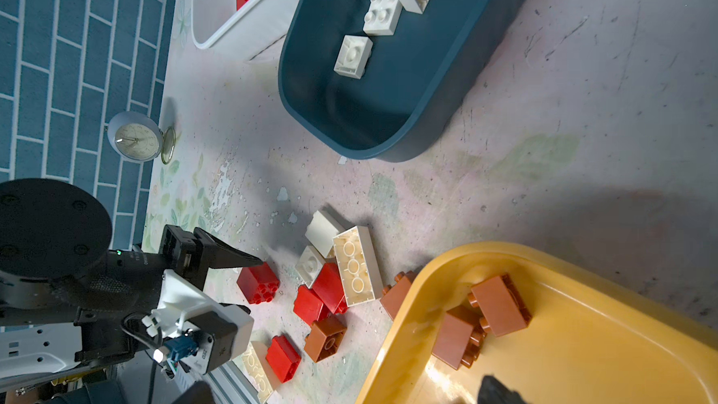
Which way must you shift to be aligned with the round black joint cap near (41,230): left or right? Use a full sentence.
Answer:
To bring the tool in line with the round black joint cap near (41,230), nudge it left.
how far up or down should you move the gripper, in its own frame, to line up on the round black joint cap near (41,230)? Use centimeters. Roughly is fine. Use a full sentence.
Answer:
For the arm to point straight at the round black joint cap near (41,230), its up/down shift in gripper coordinates is 3 cm up.
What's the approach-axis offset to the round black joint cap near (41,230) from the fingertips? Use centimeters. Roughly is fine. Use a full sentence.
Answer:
The axial distance from the jaws to the round black joint cap near (41,230) is 6 cm.
